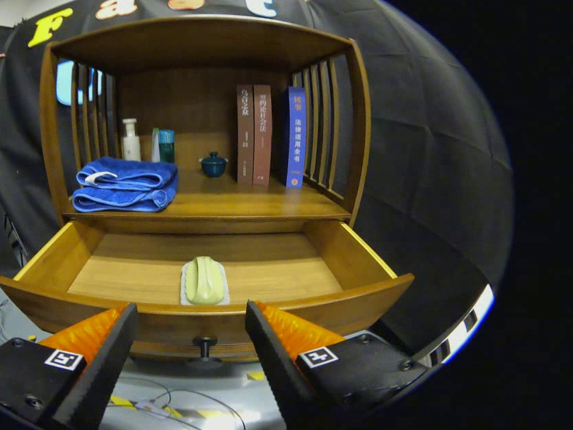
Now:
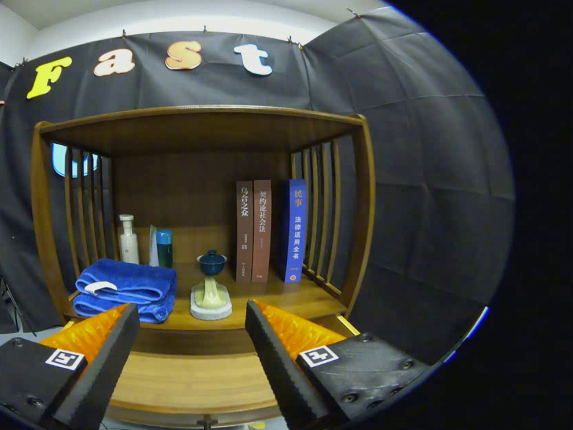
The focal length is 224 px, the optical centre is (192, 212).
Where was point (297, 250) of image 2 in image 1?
[298, 153]
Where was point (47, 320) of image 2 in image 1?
hidden
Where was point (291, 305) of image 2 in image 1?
[294, 205]
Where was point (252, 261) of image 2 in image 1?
[253, 160]
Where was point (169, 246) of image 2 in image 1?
[171, 145]
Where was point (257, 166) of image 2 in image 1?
[259, 82]
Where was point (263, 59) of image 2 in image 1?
[267, 5]
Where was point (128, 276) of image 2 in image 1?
[129, 168]
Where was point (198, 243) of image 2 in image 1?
[199, 149]
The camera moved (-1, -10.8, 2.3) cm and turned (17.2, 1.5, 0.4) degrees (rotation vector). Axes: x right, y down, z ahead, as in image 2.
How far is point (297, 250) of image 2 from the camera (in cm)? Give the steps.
Same point in image 1: (298, 153)
Lens distortion: too large to triangulate
Depth ≈ 45.8 cm
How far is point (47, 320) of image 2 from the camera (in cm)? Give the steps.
Same point in image 1: hidden, so can't triangulate
Depth ≈ 103.8 cm
